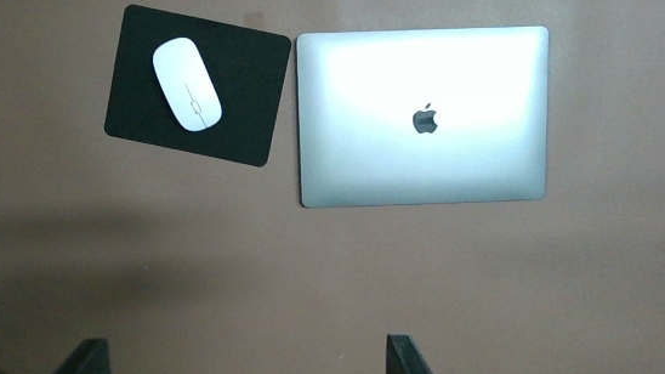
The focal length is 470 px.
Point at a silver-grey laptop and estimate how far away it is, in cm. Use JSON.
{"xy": [415, 115], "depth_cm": 57.1}
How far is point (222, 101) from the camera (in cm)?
57.6
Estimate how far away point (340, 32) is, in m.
0.567
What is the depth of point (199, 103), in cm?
55.6
